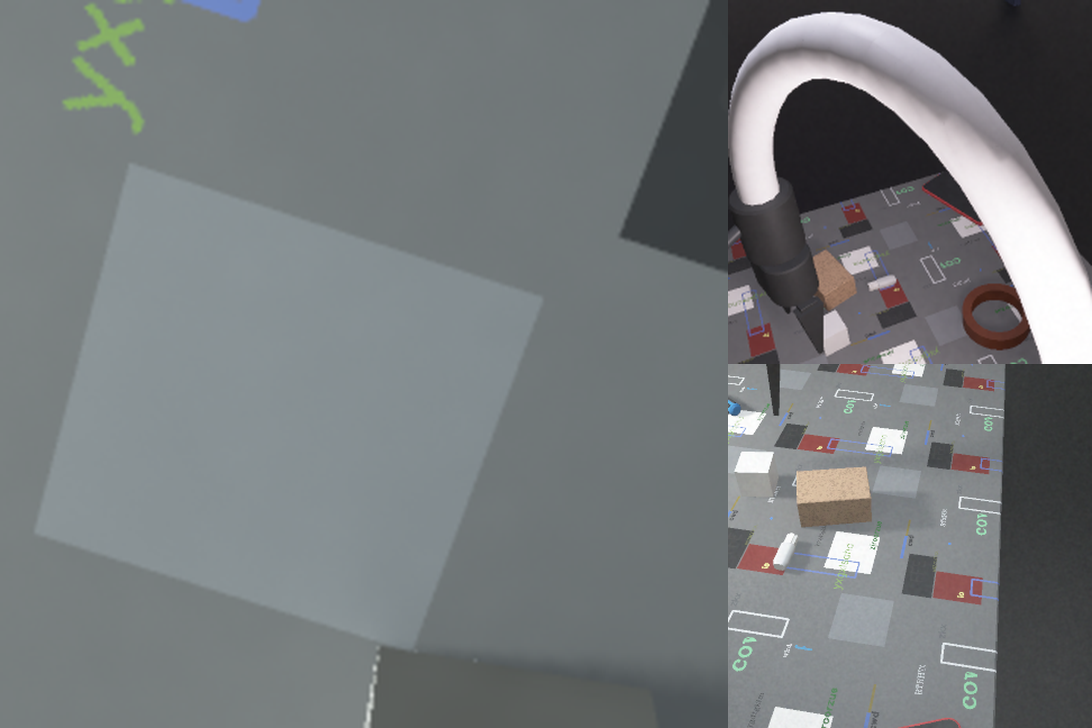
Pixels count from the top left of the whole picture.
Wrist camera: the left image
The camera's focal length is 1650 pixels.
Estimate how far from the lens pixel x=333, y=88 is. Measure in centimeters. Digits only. 20.8
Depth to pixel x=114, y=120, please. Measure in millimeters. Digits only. 211
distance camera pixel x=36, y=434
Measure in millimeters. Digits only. 224
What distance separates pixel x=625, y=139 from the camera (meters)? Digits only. 0.207
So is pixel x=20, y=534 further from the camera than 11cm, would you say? yes
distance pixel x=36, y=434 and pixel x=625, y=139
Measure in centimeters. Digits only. 8.7
